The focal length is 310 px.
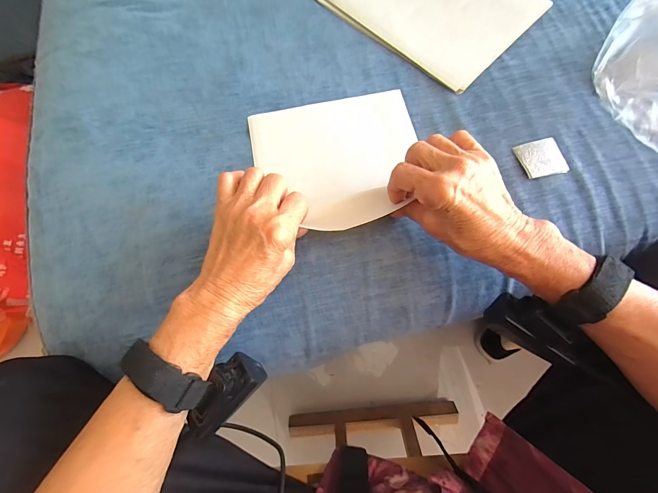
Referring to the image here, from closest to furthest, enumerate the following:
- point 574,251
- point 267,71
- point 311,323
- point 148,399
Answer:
point 148,399 < point 574,251 < point 311,323 < point 267,71

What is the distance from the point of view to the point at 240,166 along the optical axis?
0.355 metres

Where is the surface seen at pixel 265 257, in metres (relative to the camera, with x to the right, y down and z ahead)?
(-0.049, 0.009, 0.241)

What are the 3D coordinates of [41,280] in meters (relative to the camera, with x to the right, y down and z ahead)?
(-0.314, 0.037, 0.337)

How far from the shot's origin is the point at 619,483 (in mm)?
264

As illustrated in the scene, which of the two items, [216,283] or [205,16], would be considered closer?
[216,283]

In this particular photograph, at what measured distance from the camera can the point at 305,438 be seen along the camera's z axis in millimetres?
594

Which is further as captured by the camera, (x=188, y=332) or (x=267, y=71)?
(x=267, y=71)

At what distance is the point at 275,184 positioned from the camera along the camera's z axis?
0.268 m

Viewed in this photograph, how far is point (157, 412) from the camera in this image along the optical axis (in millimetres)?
210

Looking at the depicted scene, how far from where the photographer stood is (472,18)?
0.407 meters

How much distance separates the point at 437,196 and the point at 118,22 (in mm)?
478

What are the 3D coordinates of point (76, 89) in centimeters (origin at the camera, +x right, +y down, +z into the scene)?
(-31.4, -19.6, 38.5)

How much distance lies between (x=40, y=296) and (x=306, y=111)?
0.364 meters

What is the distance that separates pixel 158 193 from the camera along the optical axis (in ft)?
1.118

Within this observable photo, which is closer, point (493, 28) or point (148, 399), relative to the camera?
point (148, 399)

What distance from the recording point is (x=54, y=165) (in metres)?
0.361

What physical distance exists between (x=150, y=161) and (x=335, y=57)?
26.2 centimetres

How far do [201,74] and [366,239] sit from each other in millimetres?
299

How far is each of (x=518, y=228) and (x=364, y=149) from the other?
0.181 metres

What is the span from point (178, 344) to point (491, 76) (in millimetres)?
443

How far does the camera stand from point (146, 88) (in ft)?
1.260

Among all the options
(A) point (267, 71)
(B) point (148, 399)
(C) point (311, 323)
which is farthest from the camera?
(A) point (267, 71)
